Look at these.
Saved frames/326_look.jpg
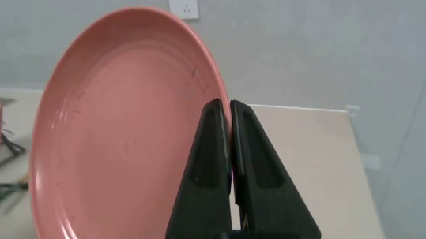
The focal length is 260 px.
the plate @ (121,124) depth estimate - 17.4cm.
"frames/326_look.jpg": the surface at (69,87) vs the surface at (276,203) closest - The surface at (276,203).
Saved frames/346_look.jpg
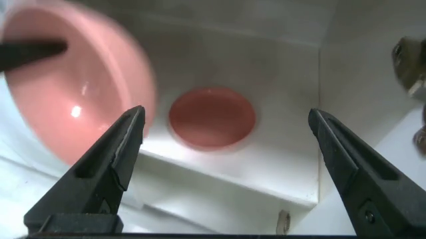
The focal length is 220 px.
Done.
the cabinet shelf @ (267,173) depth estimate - 38.8cm.
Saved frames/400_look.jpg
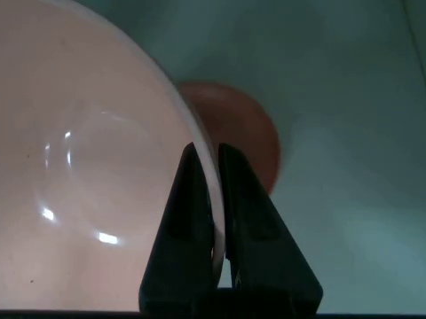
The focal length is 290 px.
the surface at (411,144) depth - 27.3cm.
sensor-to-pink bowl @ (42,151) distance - 16.4cm.
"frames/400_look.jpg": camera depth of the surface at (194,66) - 32.3cm.
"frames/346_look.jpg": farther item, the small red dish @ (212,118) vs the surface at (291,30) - The surface at (291,30).
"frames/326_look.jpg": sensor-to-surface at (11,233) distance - 51.8cm.
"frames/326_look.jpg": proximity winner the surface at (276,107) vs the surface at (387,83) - The surface at (387,83).
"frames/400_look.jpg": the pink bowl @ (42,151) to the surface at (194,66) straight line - 20.3cm.
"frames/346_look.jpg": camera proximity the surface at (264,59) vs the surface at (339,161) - The surface at (339,161).
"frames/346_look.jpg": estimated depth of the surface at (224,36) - 72.9cm.
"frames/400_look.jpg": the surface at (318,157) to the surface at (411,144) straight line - 8.1cm.
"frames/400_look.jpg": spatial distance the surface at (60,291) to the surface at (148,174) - 8.3cm.
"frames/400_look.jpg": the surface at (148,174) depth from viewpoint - 16.1cm.
